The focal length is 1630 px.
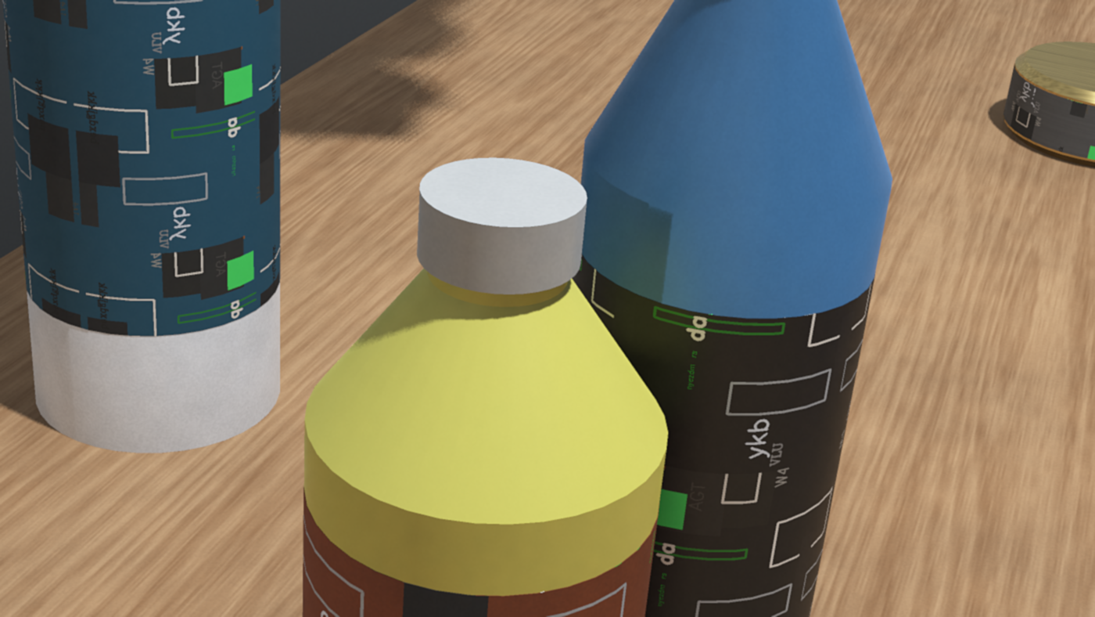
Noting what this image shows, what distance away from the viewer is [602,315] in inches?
13.49

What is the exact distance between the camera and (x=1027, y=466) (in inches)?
20.46

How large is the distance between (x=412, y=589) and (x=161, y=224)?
19.6cm

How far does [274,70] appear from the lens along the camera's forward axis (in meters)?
0.465

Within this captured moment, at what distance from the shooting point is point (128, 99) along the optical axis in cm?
43.6

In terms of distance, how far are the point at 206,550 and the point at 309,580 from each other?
0.141m

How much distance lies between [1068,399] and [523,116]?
0.972 feet

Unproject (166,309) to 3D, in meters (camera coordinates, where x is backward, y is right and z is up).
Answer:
(-0.467, -0.109, 0.000)

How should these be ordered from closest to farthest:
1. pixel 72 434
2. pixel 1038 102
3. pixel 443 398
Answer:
pixel 443 398 < pixel 72 434 < pixel 1038 102

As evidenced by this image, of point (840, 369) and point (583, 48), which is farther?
point (583, 48)

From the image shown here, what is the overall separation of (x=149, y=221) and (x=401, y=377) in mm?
185

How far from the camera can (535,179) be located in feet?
0.978

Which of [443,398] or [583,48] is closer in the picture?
[443,398]

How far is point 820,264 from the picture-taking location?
0.326m

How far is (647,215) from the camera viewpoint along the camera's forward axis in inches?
12.78

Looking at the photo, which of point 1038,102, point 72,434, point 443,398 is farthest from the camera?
point 1038,102

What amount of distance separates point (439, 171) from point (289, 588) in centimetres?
17.8

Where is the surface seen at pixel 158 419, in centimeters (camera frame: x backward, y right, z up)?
(-48.3, -11.5, -3.3)

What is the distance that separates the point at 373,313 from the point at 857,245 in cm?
27.5

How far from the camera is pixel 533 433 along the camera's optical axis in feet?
0.943

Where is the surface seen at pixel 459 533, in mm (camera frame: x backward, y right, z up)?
(-285, -15, -39)

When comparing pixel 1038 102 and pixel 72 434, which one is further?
pixel 1038 102

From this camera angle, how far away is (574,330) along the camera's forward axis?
11.63 inches
